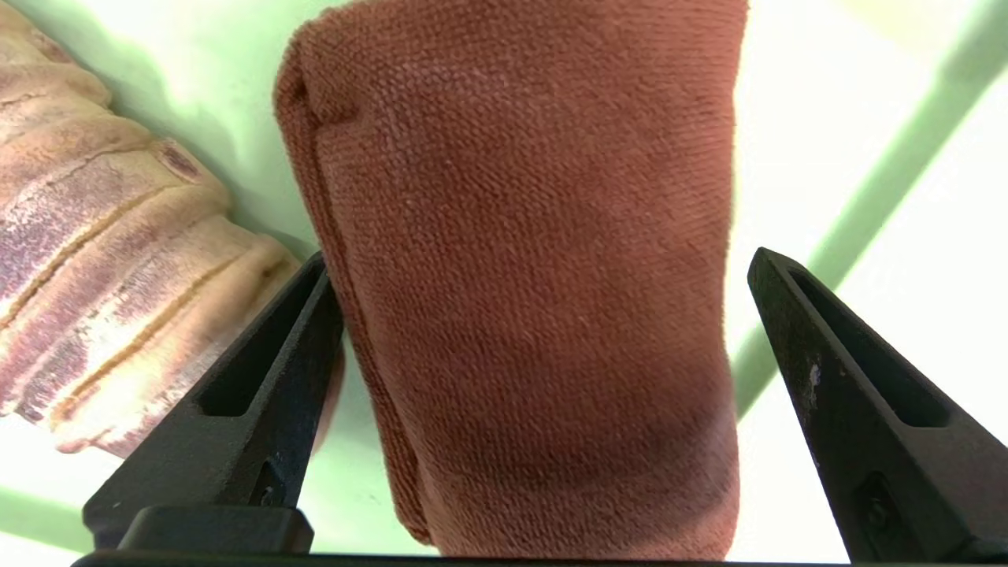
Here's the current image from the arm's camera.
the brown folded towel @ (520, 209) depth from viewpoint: 7.6 cm
